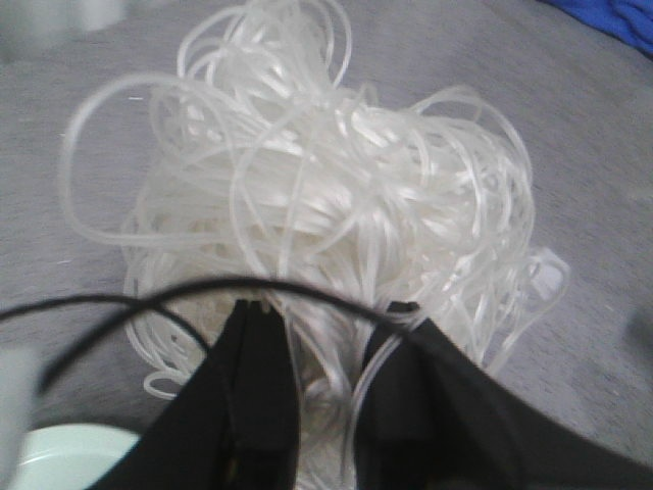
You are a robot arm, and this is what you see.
In camera coordinates, the spot at pixel column 378, row 29 has a depth of 611 millimetres.
The Euclidean distance from the spot at pixel column 508, row 472 to the spot at pixel column 378, row 29 measures 611 millimetres.
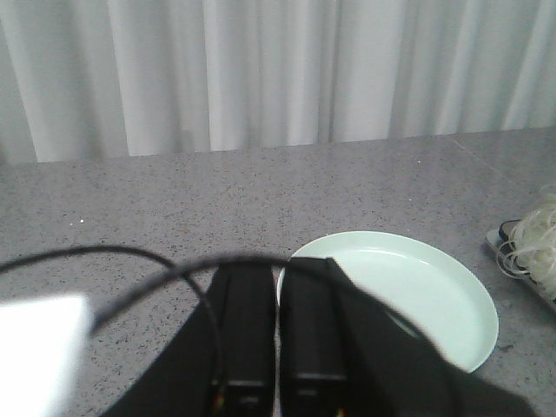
In camera coordinates, the spot at pixel column 301, row 210 has a depth of 529 millimetres.
The Euclidean distance from the spot at pixel column 122, row 66 to the spot at pixel column 263, row 102 measures 218 millimetres.
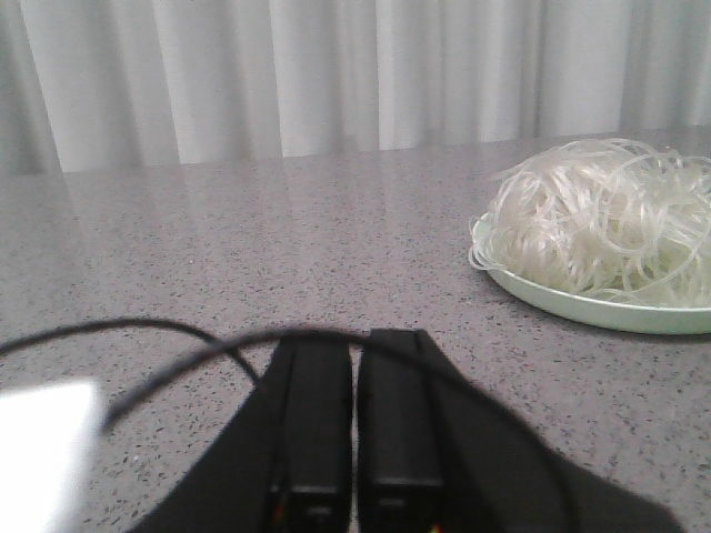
In camera coordinates, the spot at pixel column 537, row 462 has a depth of 70 millimetres.
The Euclidean distance from the spot at pixel column 123, row 339 to the spot at pixel column 464, row 20 measures 546 millimetres.
